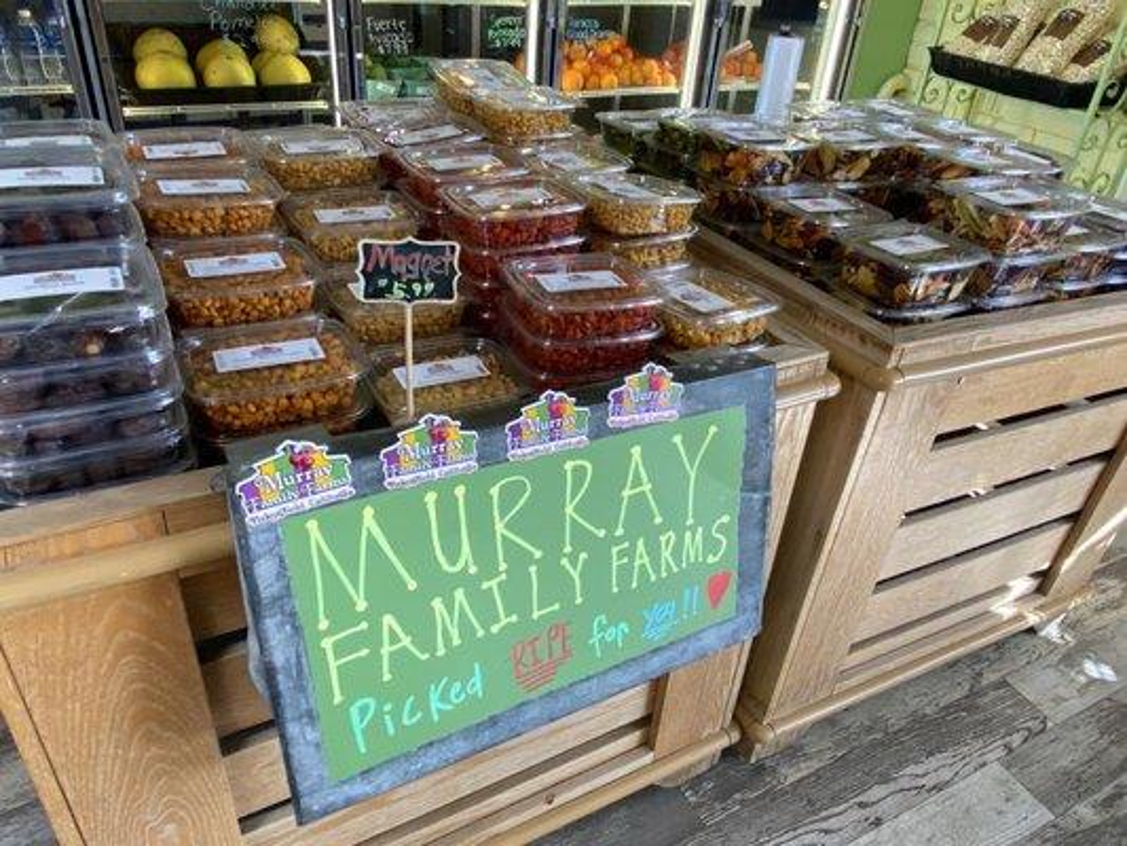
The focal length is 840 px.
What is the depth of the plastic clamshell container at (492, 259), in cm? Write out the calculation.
Endpoints: (460, 250), (585, 242)
True span ≈ 18.6 cm
Span in pixels = sqrt((585 - 460)^2 + (250 - 242)^2) = 125 px
Depth = focal length * true span / span in pixels = 840 * 18.6 / 125 = 125.0 cm
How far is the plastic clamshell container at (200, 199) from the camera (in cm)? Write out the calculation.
Endpoints: (137, 203), (283, 196)
True span ≈ 20.8 cm
Span in pixels = sqrt((283 - 137)^2 + (203 - 196)^2) = 146 px
Depth = focal length * true span / span in pixels = 840 * 20.8 / 146 = 119.7 cm
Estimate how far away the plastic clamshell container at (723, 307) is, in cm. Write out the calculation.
Endpoints: (663, 305), (779, 306)
True span ≈ 16.6 cm
Span in pixels = sqrt((779 - 663)^2 + (306 - 305)^2) = 116 px
Depth = focal length * true span / span in pixels = 840 * 16.6 / 116 = 120.2 cm
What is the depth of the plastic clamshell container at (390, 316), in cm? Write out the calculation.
Endpoints: (323, 291), (460, 324)
True span ≈ 19.3 cm
Span in pixels = sqrt((460 - 323)^2 + (324 - 291)^2) = 141 px
Depth = focal length * true span / span in pixels = 840 * 19.3 / 141 = 115.0 cm
